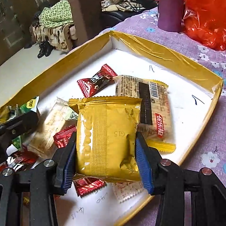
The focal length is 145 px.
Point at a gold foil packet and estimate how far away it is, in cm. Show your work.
Location: (106, 135)
Edges: (76, 139), (135, 139)
Span in the image = 135 - 76 = 59 px
Real span: about 4.4 cm
Distance from the camera = focal length * real span / span in the image = 145 * 4.4 / 59 = 10.8 cm
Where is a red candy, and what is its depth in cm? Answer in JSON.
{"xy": [97, 80], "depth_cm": 22.4}
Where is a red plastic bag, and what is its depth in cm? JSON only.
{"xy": [212, 4], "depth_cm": 19.8}
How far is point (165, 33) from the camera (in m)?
0.297
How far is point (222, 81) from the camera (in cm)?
14.4
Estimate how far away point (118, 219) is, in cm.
11.1
